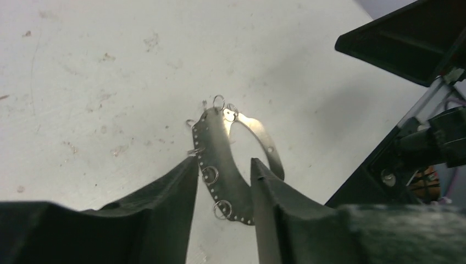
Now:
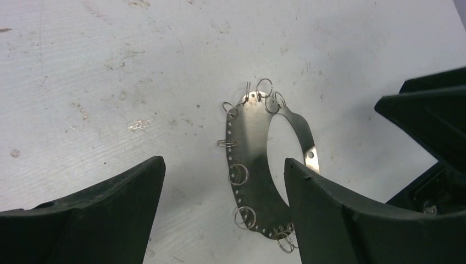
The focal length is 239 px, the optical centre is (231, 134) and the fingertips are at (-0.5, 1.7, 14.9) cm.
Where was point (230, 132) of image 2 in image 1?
[197, 143]
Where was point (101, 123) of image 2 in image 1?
[88, 154]
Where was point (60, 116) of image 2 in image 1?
[54, 154]
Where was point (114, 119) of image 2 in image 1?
[99, 148]
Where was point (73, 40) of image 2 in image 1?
[58, 95]
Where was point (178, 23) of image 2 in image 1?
[140, 67]
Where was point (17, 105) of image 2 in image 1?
[19, 151]
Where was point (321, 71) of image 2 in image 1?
[265, 82]
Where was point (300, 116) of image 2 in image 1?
[255, 120]
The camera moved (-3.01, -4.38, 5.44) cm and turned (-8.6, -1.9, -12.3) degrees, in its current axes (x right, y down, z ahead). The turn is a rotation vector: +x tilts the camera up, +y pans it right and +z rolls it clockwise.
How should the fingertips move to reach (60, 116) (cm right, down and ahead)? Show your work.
In image 1: (54, 154)
Lens distortion: small
With the camera's turn undone = (54, 154) rotated by (8.6, 1.9, 12.3) degrees = (68, 81)
Parallax in y = 81 - 116 = -35 px
Pixels from centre = 81 - 134 = -53 px
Depth = (focal length * move down - pixels from centre * move ahead) / parallax = (239 * (-4.38) - (-53) * 5.44) / (-35) = (-1046.82 - (-288.32)) / (-35) = -758.5 / (-35) = 21.7 cm
Right of the camera ≈ -15.8 cm
Down from the camera ≈ -1.7 cm
From the fingertips = (right, down, depth) - fingertips = (-15.8, -1.7, 21.7) - (-0.5, 1.7, 14.9) = (-15.3, -3.4, 6.8) cm
Would the fingertips close on that exact spot? no
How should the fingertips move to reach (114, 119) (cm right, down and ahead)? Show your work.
In image 1: (99, 148)
Lens distortion: small
With the camera's turn undone = (99, 148) rotated by (8.6, 1.9, 12.3) degrees = (112, 85)
Parallax in y = 85 - 119 = -34 px
Pixels from centre = 85 - 134 = -49 px
Depth = (focal length * move down - pixels from centre * move ahead) / parallax = (239 * (-4.38) - (-49) * 5.44) / (-34) = (-1046.82 - (-266.56)) / (-34) = -780.26 / (-34) = 22.9 cm
Right of the camera ≈ -11.4 cm
Down from the camera ≈ -1.5 cm
From the fingertips = (right, down, depth) - fingertips = (-11.4, -1.5, 22.9) - (-0.5, 1.7, 14.9) = (-10.9, -3.2, 8.0) cm
Would the fingertips close on that exact spot? no
